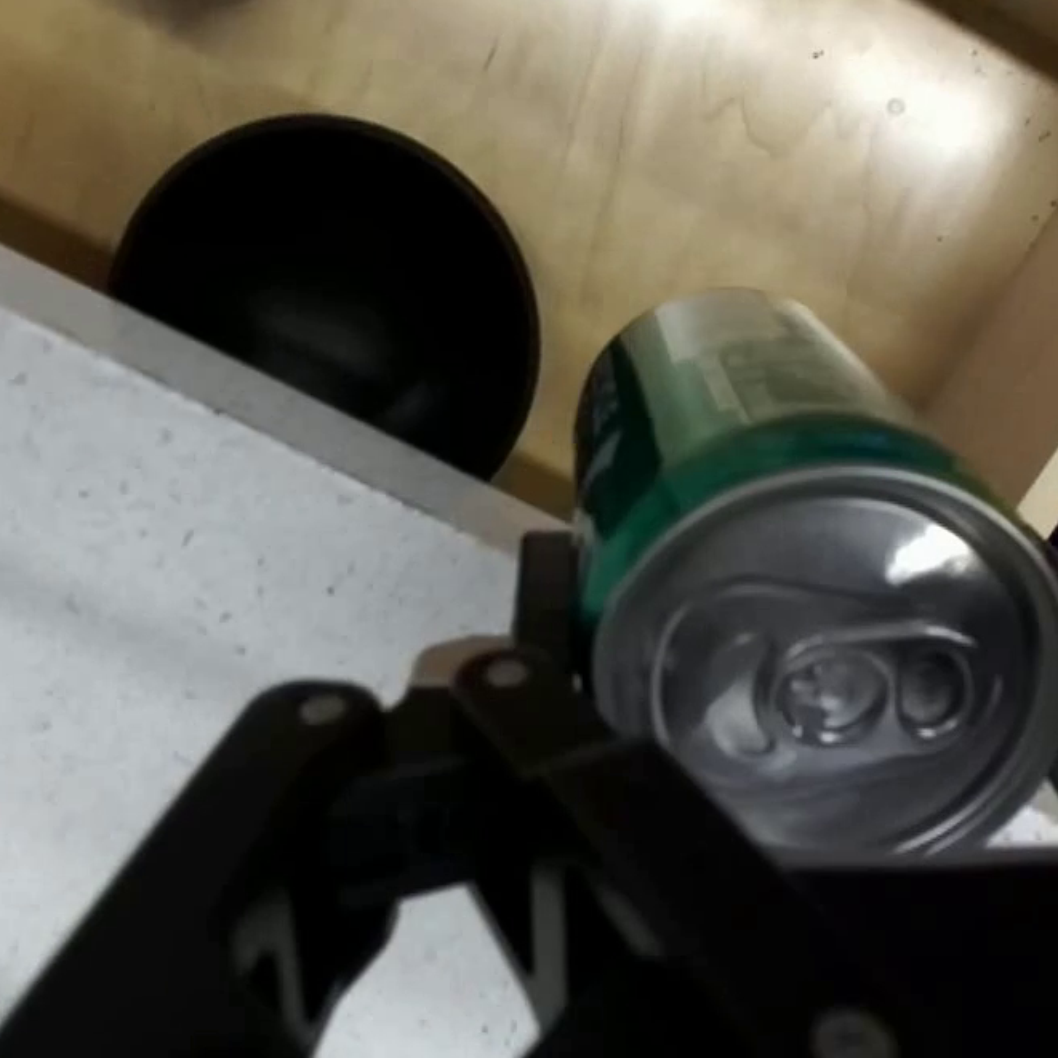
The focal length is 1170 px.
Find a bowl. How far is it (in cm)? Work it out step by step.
Pixel: (328, 282)
Edges: (167, 171), (540, 357)
Apparent span = √((540 − 167)² + (357 − 171)²) = 417 px
True span ≈ 11.3 cm
Distance = focal length × true span / apparent span = 1170 × 11.3 / 417 = 31.7 cm
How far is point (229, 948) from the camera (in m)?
0.087
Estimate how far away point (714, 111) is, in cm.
36.2
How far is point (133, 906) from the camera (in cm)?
9.1
